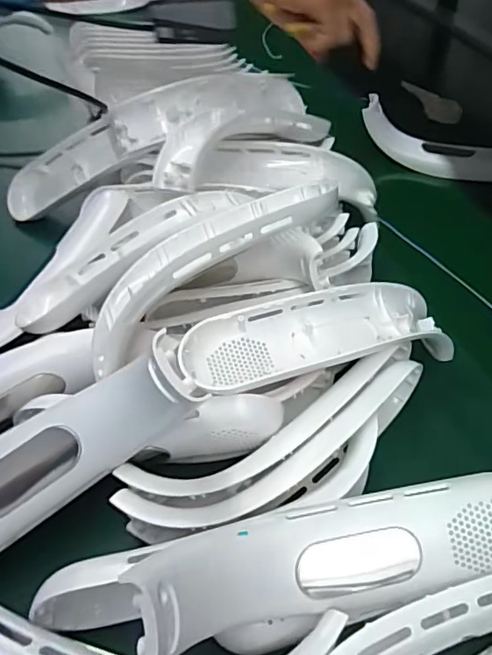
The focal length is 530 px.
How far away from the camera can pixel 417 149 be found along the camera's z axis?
577 mm

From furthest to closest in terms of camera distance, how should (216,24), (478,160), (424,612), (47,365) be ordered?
(478,160) > (216,24) > (47,365) > (424,612)

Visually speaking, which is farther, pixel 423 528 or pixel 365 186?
pixel 365 186

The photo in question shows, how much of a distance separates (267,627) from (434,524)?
9.4cm

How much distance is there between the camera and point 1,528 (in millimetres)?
297

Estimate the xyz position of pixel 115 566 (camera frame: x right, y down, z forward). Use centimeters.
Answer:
(-5.9, 11.2, 27.0)

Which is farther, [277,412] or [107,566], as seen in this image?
[277,412]

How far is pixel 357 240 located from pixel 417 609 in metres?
0.278

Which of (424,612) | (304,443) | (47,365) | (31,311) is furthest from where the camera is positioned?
(31,311)

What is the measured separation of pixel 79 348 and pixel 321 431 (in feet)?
0.534

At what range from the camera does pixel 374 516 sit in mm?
257

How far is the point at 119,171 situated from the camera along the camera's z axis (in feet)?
1.633

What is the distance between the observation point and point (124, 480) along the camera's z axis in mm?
308

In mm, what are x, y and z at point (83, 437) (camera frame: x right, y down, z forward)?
(-85, 58, 306)

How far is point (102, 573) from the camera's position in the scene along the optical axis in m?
0.268

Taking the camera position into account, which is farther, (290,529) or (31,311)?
(31,311)

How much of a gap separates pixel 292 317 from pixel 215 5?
0.280 meters

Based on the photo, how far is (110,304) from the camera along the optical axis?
1.149 ft

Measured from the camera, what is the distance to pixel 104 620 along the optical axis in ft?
0.953

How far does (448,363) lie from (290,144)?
229mm

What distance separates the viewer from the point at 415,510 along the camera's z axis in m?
0.255

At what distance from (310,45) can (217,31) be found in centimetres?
9.0

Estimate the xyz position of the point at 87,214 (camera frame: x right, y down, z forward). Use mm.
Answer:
(-121, -90, 435)
